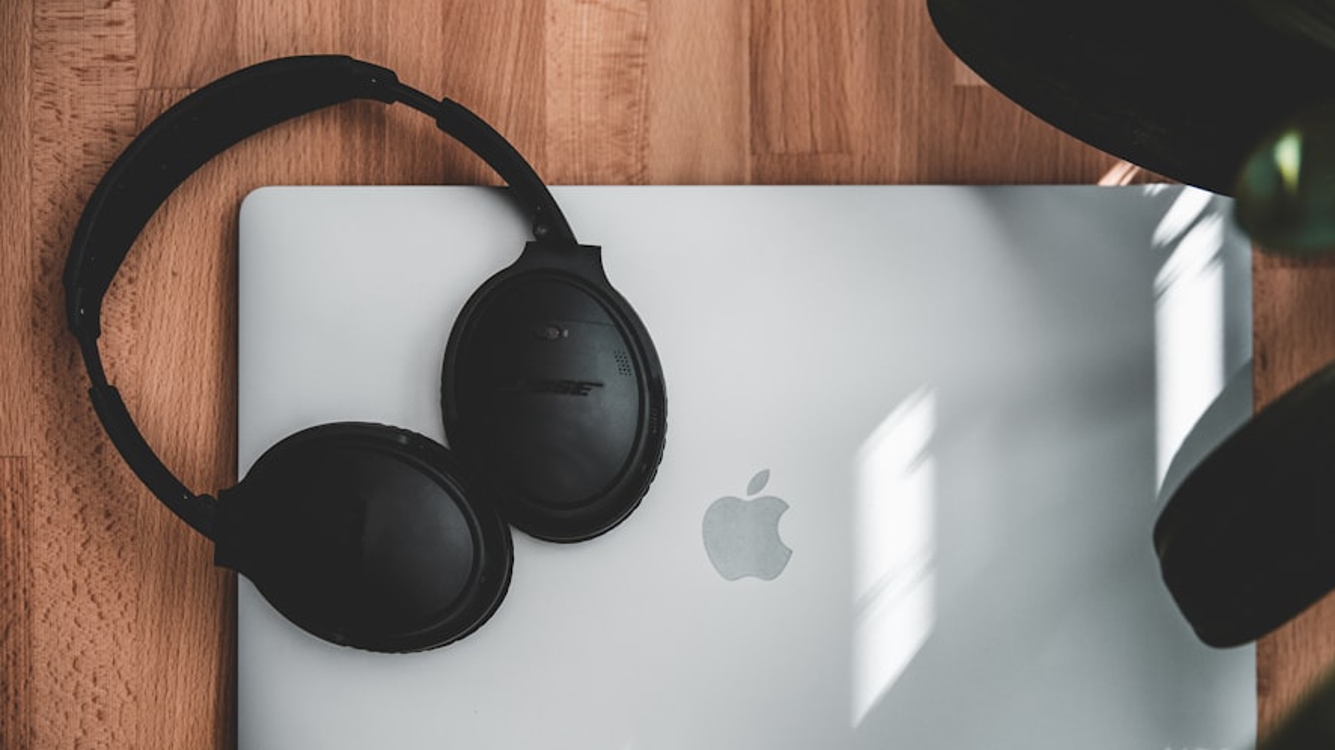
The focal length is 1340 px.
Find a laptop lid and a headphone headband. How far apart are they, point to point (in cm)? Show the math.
Laptop lid: pixel (772, 547), depth ≈ 45.6 cm
Headphone headband: pixel (199, 146), depth ≈ 46.7 cm
Difference in the image plane ≈ 24.4 cm
Depth difference = 46.7 - 45.6 = 1.1 cm
Total distance = sqrt(difference in the image plane^2 + depth difference^2) = sqrt(24.4^2 + 1.1^2) = 24.4 cm
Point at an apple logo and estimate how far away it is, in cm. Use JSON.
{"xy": [746, 533], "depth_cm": 45.6}
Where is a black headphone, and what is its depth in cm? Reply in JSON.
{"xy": [384, 481], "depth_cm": 43.2}
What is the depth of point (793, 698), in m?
0.456
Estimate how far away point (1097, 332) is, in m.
0.455
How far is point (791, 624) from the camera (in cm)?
45.6
